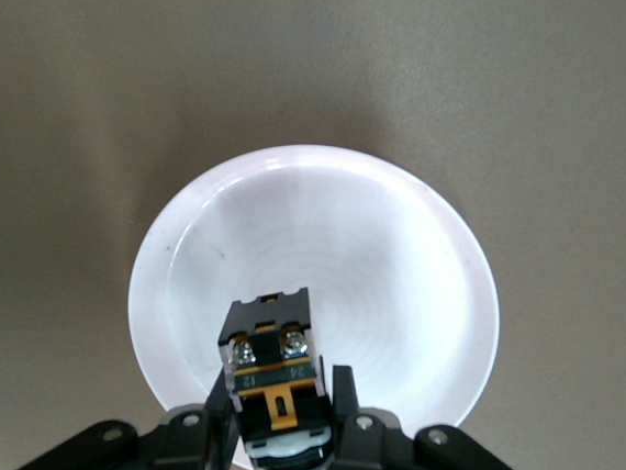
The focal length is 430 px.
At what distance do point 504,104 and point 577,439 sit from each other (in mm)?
195

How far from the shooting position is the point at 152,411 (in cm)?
25.9

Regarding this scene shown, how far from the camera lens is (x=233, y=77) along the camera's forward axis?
20.1 centimetres

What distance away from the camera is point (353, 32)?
0.191m

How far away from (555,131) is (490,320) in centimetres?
9.5

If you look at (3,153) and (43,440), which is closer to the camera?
(3,153)

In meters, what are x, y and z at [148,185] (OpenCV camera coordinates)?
(-0.085, -0.026, 0.220)

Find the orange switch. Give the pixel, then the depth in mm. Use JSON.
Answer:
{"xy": [272, 383], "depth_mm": 128}

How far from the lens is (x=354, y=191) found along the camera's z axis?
0.205 meters

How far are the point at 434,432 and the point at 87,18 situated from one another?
22.5 cm

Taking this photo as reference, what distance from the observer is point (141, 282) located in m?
0.219

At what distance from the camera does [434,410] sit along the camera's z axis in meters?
0.228

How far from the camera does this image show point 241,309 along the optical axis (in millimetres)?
151

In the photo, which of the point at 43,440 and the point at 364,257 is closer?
the point at 364,257

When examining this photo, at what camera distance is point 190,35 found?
198mm

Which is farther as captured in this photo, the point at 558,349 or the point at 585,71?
the point at 558,349

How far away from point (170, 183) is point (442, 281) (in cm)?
14.7

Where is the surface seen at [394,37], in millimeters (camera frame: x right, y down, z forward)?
(37, -89, 191)
